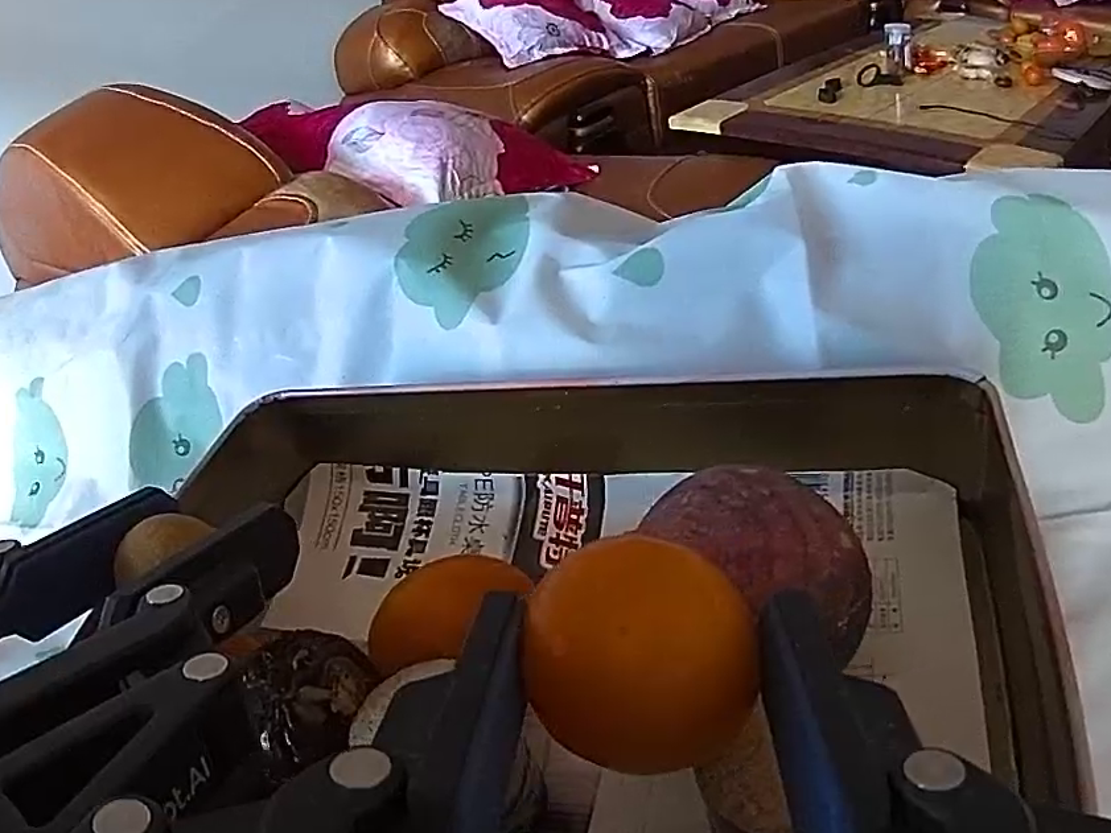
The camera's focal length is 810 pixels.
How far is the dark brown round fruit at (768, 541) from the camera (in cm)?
15.7
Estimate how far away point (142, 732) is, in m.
0.09
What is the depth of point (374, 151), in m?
1.24
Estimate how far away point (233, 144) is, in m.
1.09
